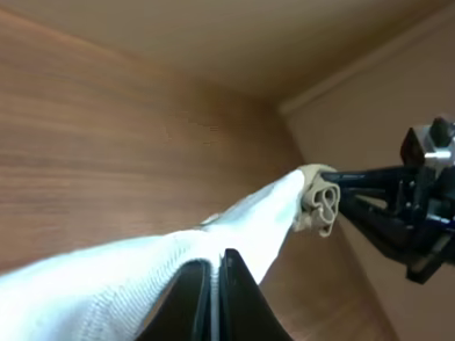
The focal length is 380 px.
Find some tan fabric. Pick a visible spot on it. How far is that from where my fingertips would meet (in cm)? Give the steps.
Where the fingertips would meet: pixel (215, 266), depth: about 9.5 cm
Tan fabric: pixel (319, 200), depth: about 30.5 cm
Ahead = object depth - fingertip depth = 30.5 - 9.5 = 21.0 cm
Right of the fingertips: about 8.2 cm
Down from the fingertips: about 2.0 cm
Straight-line distance = sqrt(ahead^2 + right^2 + down^2) = sqrt(21.0^2 + 8.2^2 + 2.0^2) = 22.6 cm
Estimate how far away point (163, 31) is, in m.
0.621
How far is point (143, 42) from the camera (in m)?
0.627
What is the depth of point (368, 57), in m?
0.895
